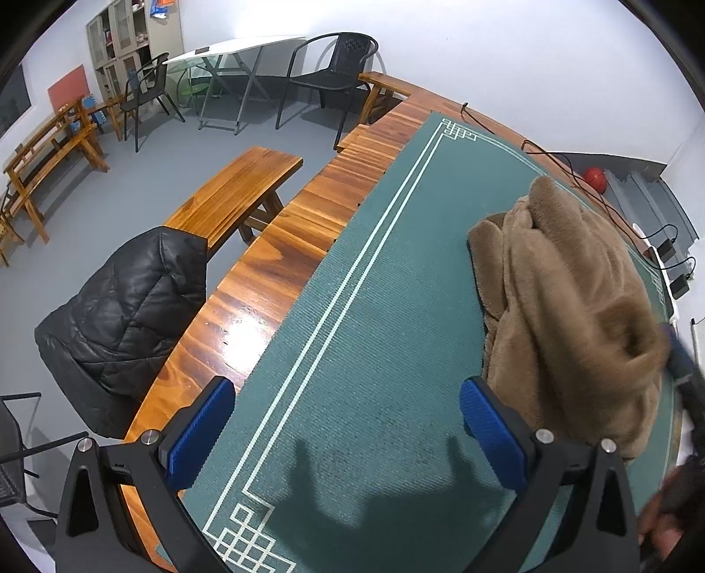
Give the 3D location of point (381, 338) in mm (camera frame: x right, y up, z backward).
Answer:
(27, -30, -211)

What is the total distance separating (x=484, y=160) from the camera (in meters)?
0.362

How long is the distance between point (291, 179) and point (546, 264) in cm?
143.5

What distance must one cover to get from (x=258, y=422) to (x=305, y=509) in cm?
7.3

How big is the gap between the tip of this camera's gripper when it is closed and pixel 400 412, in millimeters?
83

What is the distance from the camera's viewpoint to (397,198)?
0.286 meters

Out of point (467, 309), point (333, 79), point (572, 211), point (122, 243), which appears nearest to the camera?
point (572, 211)

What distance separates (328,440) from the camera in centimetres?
17.1

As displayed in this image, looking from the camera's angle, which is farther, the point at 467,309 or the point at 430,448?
the point at 467,309

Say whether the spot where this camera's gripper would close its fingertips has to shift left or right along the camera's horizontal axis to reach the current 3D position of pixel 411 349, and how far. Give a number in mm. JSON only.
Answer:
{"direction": "right", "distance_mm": 51}

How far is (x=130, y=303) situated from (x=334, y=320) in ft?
1.582

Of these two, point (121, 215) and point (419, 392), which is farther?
point (121, 215)

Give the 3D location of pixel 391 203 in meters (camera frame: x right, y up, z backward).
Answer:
(0.049, 0.105, -0.281)

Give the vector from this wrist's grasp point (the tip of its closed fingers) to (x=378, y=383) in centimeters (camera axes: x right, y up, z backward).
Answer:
(2.4, -2.7, -6.3)

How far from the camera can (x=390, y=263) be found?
0.801 feet

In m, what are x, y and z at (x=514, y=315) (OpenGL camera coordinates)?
(0.128, -0.012, -0.178)

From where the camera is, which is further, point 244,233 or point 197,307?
point 244,233

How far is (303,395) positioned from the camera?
0.185 meters

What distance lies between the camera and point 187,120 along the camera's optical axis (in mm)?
1679

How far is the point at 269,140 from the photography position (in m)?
1.535

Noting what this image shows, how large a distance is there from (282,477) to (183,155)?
202.2 centimetres

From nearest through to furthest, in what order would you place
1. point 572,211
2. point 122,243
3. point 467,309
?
point 572,211, point 467,309, point 122,243

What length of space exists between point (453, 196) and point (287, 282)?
227 millimetres

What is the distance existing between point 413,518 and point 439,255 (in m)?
0.234

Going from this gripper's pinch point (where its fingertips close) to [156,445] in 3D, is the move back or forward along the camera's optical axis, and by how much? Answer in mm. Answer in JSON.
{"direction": "back", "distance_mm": 72}

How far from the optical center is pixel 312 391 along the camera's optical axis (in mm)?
187

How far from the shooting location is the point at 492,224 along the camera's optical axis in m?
0.232
